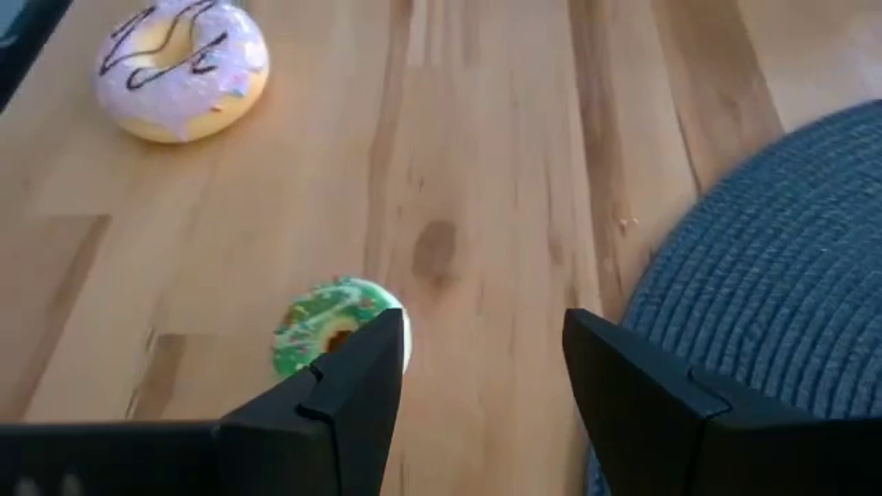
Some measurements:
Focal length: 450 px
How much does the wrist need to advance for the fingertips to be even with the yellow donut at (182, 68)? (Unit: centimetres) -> 13.0 centimetres
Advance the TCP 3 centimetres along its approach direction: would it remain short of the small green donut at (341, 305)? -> yes
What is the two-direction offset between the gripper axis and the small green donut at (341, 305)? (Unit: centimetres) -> left by 5.0 centimetres, down by 2.0 centimetres
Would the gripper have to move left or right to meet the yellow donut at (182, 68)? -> left
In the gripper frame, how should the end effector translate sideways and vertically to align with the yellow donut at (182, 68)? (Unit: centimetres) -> left by 13.6 centimetres, up by 6.2 centimetres
